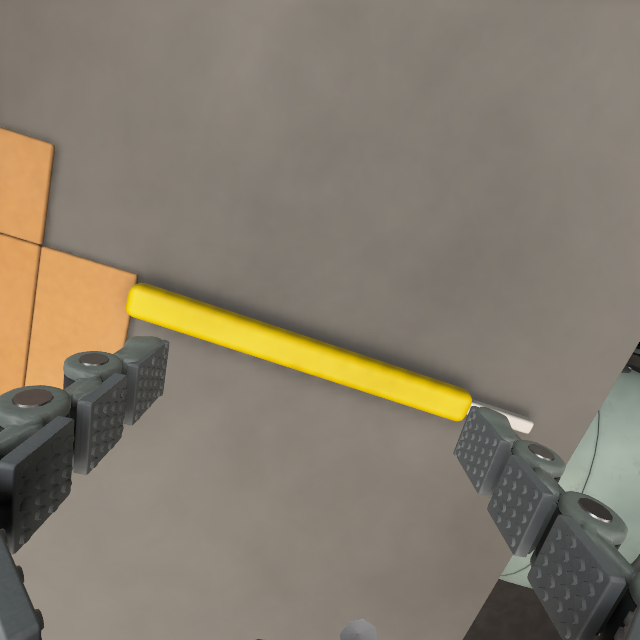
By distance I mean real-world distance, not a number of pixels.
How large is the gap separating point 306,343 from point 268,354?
0.020 m

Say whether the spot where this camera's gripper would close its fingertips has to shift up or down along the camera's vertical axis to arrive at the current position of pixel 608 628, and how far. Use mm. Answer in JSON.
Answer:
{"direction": "down", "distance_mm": 36}

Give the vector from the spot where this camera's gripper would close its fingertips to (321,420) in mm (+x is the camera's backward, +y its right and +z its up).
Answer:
(-75, 2, -28)

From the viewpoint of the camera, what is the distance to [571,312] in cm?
20.4

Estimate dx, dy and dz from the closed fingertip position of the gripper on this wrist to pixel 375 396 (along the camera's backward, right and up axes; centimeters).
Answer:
(-7.1, 3.3, -1.3)

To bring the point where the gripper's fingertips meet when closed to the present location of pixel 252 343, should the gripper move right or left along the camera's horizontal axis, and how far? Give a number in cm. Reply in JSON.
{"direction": "left", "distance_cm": 3.4}

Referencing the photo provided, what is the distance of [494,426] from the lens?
5.23 inches

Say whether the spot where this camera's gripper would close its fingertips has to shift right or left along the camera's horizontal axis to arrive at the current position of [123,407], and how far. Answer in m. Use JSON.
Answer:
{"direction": "left", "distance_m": 0.057}

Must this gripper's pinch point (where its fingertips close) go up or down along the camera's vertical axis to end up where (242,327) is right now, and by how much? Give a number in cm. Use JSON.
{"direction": "up", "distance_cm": 2.7}

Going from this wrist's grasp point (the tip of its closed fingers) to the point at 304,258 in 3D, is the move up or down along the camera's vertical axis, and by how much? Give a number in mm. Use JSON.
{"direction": "up", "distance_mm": 62}

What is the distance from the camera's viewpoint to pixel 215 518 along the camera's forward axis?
24.0 cm

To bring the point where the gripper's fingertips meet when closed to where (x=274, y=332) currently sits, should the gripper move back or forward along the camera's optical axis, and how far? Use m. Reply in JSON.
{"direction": "forward", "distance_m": 0.049}

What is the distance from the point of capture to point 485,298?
202 mm

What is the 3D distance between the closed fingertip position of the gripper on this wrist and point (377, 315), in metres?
0.074

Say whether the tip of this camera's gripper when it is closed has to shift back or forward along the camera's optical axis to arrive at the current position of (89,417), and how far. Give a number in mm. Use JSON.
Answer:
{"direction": "back", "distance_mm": 52}

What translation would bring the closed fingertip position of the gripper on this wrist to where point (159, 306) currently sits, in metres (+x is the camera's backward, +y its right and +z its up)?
(-0.043, -0.080, 0.037)

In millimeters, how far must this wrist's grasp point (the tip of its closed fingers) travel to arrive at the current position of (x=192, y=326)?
83

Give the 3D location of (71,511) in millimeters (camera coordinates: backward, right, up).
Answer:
(-240, -157, -121)

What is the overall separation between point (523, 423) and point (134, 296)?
218mm
